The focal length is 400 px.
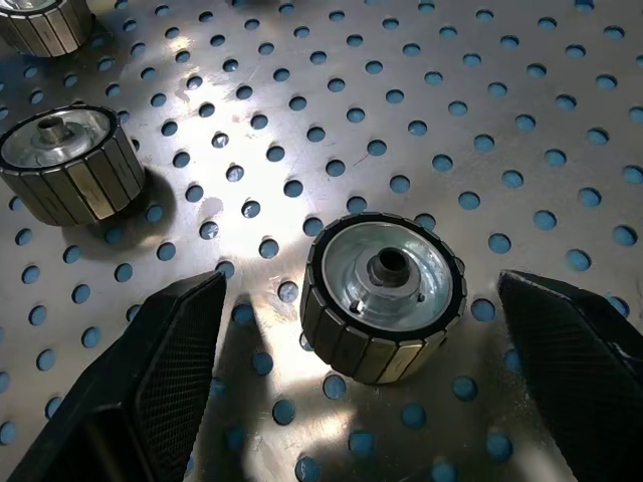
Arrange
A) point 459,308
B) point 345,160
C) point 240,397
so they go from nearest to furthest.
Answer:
point 459,308
point 240,397
point 345,160

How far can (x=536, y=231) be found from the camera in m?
0.11

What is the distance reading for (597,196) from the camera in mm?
115

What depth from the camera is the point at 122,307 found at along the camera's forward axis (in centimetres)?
11.5

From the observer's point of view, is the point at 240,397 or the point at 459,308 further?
the point at 240,397

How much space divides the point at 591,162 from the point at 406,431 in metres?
0.10

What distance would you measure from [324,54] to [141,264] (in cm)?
10.0

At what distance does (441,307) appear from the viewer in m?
0.08

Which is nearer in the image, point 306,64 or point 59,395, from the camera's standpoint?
point 59,395

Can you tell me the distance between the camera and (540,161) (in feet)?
0.40

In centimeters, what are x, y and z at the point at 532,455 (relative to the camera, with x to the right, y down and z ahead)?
(5.1, 5.0, 9.3)

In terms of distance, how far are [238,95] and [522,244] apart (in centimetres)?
10.9

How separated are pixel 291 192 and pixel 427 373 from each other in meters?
0.07

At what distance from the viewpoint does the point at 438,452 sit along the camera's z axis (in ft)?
0.31

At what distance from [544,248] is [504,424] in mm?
49

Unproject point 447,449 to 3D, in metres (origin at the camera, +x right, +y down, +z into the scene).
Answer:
(0.032, 0.050, 0.095)

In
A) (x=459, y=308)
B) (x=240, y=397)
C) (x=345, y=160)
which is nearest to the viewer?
(x=459, y=308)

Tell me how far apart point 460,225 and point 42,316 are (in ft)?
0.42

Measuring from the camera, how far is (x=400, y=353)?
0.09 m

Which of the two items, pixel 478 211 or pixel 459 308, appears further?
pixel 478 211

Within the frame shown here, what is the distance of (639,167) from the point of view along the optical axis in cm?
11.7

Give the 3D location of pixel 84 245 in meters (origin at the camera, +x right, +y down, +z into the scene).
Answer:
(-0.074, 0.000, 0.125)

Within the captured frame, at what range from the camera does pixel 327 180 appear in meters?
0.13
